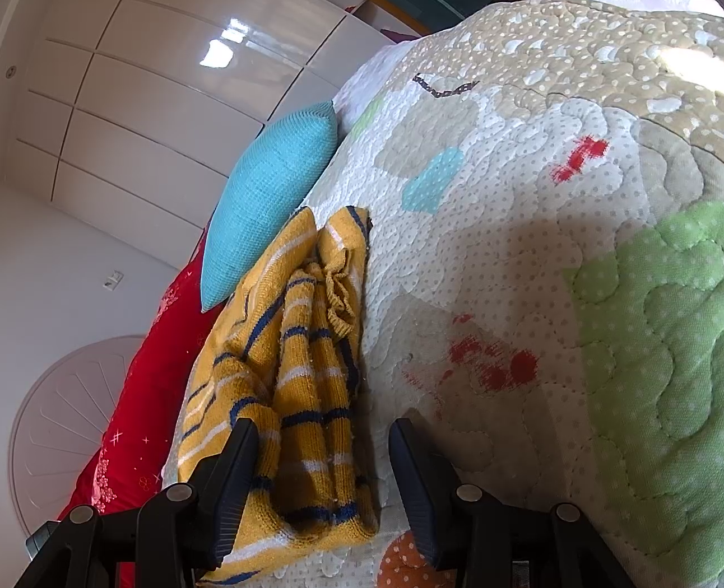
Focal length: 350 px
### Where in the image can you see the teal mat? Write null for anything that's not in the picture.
null

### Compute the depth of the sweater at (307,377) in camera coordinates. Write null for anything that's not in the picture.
That's 13.6cm.

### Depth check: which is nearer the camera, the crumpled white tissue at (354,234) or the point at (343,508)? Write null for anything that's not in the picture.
null

